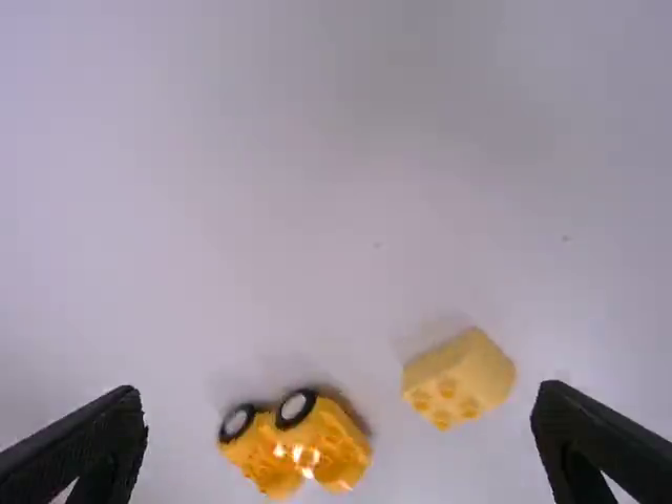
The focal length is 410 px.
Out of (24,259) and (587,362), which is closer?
(587,362)

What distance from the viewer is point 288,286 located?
21.4cm

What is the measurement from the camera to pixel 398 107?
15.8cm

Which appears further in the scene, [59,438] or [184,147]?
[184,147]

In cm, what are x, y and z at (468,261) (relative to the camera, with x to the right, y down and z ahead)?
(5.9, 0.2, 18.4)

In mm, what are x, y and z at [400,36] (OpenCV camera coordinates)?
(22, -78, 145)

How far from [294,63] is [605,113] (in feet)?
0.375

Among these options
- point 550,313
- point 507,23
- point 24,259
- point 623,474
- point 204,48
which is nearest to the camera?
point 623,474

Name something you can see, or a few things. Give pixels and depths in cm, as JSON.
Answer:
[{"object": "yellow block", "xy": [459, 379], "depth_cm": 19.3}]

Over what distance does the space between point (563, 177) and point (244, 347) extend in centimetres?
18.8

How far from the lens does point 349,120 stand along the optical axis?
165mm

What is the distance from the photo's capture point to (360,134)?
0.546 ft

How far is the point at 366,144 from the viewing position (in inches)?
6.60

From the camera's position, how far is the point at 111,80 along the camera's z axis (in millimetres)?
180

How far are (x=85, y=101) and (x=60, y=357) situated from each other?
202mm

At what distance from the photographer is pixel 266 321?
0.759ft

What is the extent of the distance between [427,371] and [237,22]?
175mm

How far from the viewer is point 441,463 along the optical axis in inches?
10.18
